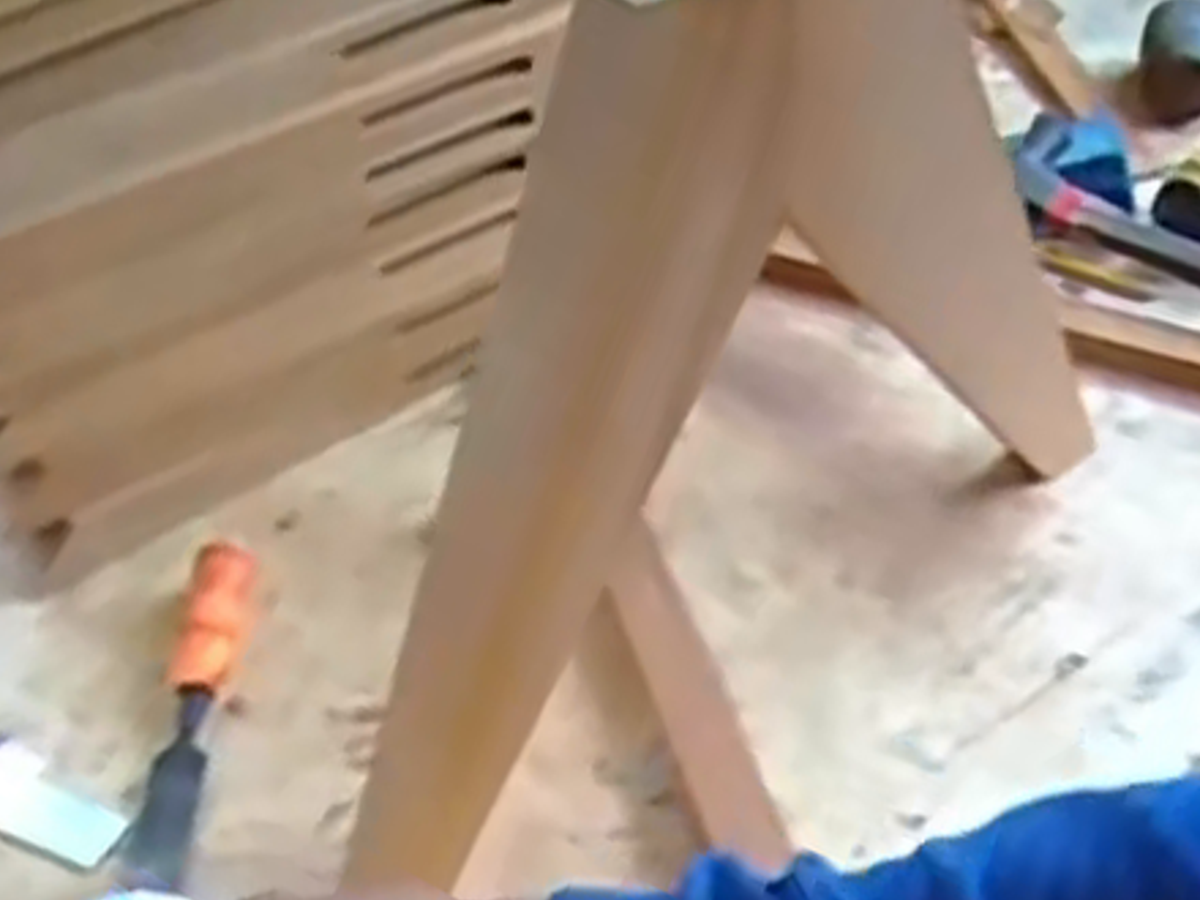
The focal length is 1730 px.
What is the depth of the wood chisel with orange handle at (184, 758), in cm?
82.6
